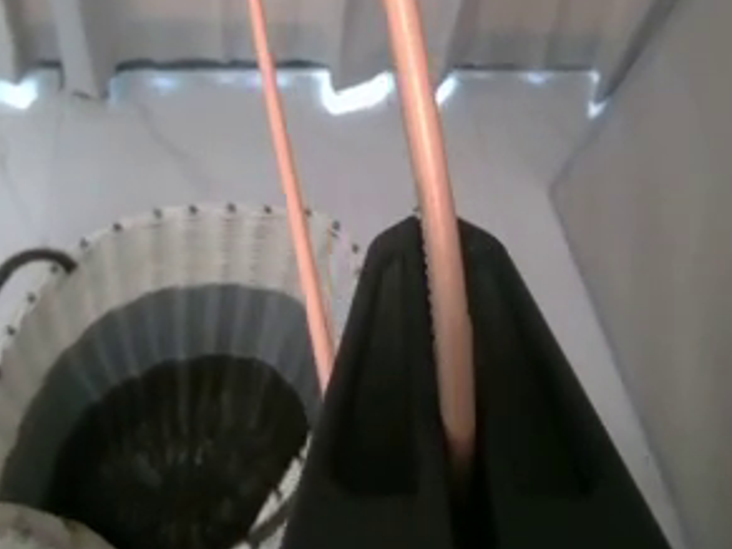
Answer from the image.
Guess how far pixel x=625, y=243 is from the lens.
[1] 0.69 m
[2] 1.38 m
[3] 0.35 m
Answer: 2
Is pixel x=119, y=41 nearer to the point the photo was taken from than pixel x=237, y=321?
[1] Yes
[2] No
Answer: 2
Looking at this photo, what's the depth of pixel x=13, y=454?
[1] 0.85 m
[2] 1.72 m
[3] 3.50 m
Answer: 1
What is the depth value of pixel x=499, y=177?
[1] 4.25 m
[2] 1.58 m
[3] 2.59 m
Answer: 2
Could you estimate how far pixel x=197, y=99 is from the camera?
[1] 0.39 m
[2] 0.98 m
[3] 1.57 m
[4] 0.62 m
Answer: 3
